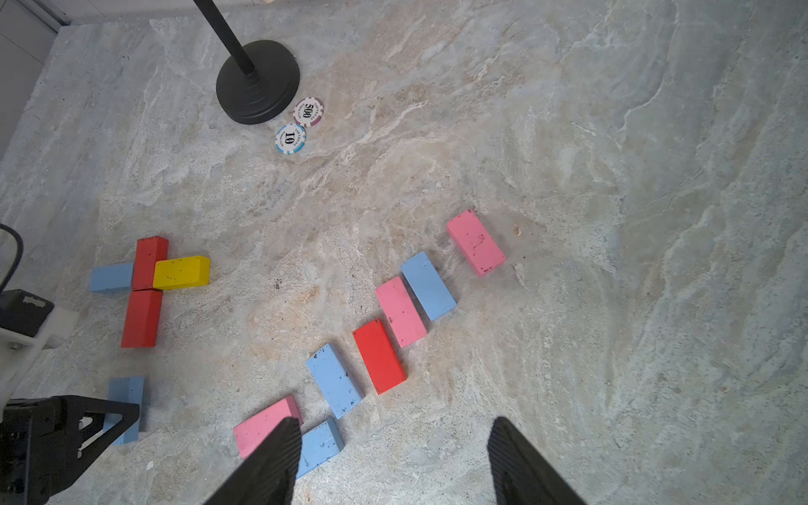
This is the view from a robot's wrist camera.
The approach-axis offset between the TCP and the yellow block located at 186,272 is 22.4 cm.
The approach-axis offset between the TCP and the light blue block located at 430,290 is 17.3 cm.
The approach-axis offset between the TCP and the red block located at 385,370 is 13.4 cm.
The approach-axis offset between the TCP and the pink block located at 391,293 is 17.7 cm.
